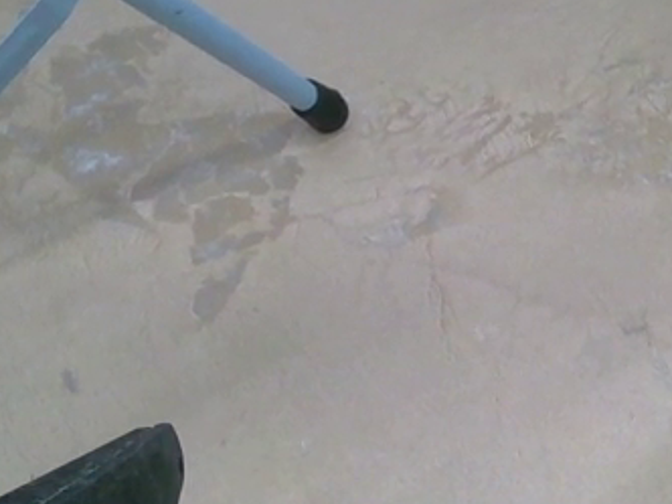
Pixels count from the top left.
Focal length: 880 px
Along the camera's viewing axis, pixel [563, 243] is 38.8 centimeters out.
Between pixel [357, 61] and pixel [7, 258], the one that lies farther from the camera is pixel [357, 61].
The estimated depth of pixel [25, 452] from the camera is 33.1 centimeters.
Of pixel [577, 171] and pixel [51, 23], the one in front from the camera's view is pixel [51, 23].
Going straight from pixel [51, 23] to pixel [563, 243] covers 22.3 centimeters.
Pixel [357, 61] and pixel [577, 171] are 12.4 centimeters apart.
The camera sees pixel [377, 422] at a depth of 33.8 centimeters.
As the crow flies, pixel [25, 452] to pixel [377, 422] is 12.7 centimeters.
